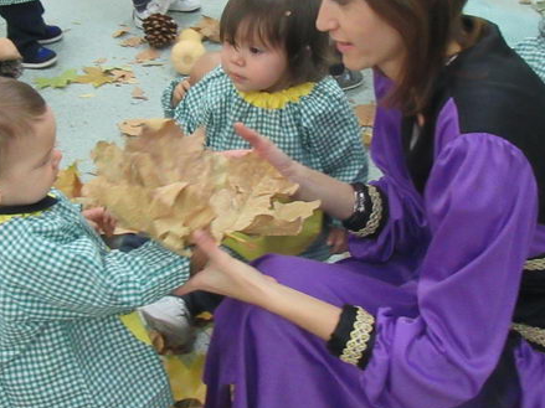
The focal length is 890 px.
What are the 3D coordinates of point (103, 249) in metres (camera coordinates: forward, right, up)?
(1.88, -0.36, -0.10)

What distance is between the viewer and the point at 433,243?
1.67 m

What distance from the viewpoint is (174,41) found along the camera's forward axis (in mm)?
4387

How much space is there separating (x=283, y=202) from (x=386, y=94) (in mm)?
325

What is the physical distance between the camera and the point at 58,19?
4689 millimetres

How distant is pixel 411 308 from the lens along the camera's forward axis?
6.32 feet

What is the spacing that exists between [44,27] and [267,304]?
300cm

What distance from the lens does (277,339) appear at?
1837 millimetres

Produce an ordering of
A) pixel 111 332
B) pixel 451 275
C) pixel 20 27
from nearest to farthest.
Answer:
pixel 451 275 → pixel 111 332 → pixel 20 27

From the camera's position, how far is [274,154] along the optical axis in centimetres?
214

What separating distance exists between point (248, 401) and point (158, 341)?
2.85 ft

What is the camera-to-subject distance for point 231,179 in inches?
72.2

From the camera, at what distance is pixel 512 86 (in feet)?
5.42

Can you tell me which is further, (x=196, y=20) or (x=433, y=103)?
(x=196, y=20)

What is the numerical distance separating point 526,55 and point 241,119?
2.68 ft

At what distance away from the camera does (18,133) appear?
1705 millimetres

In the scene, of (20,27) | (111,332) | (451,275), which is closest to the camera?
(451,275)

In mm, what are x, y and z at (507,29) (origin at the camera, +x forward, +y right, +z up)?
(3393, 893, 668)

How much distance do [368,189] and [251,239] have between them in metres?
0.42

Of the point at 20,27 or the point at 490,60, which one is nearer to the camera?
the point at 490,60

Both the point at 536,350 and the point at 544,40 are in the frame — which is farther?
the point at 544,40

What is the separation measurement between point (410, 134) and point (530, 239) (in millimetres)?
367

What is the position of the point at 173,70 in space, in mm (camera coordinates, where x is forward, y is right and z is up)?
(4199, -472, 638)
